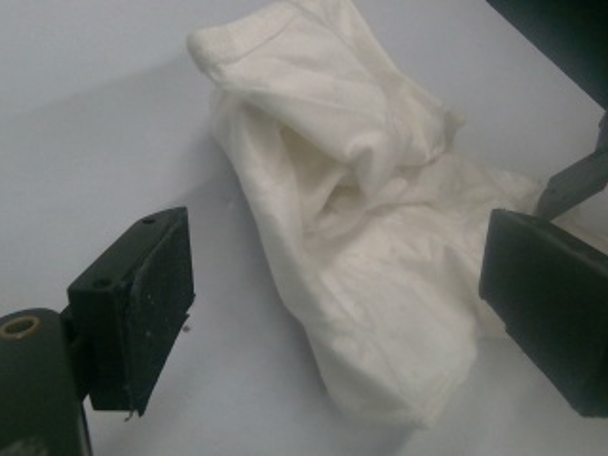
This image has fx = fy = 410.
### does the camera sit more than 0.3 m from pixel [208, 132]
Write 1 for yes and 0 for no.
0

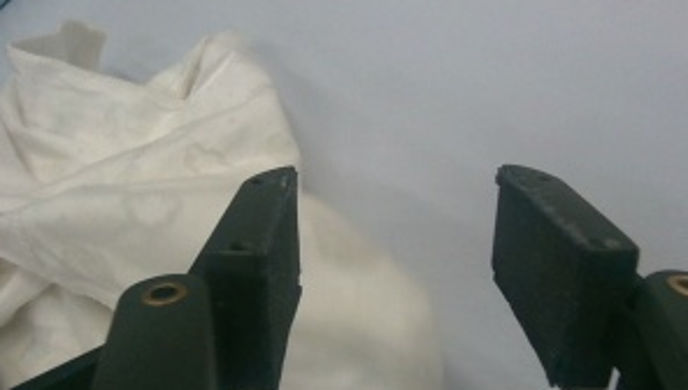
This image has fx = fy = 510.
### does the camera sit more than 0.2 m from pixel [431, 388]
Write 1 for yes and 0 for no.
0

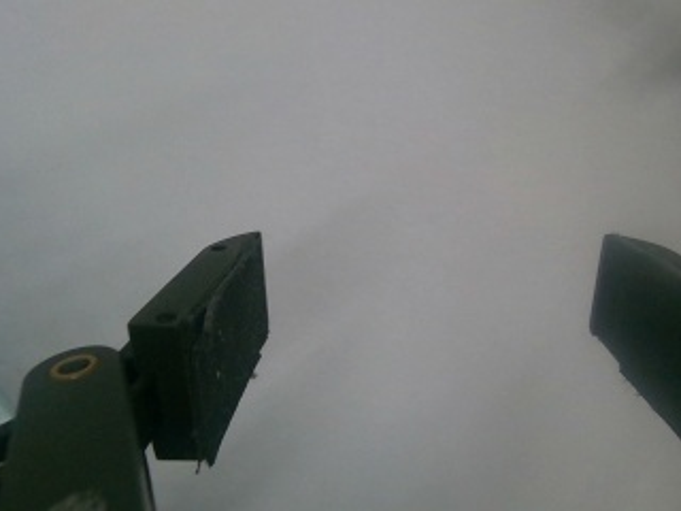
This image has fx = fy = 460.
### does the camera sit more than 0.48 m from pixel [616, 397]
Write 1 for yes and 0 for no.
0

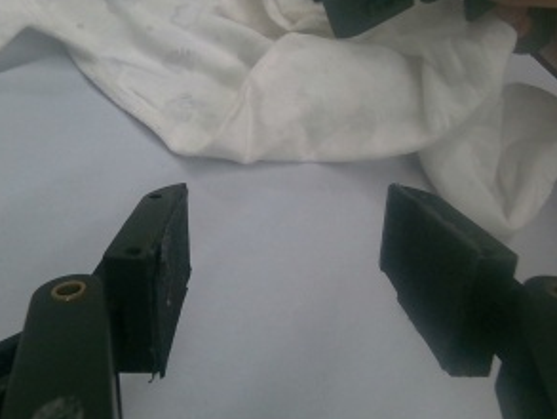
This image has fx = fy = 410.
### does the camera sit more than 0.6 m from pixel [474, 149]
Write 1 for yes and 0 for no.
0

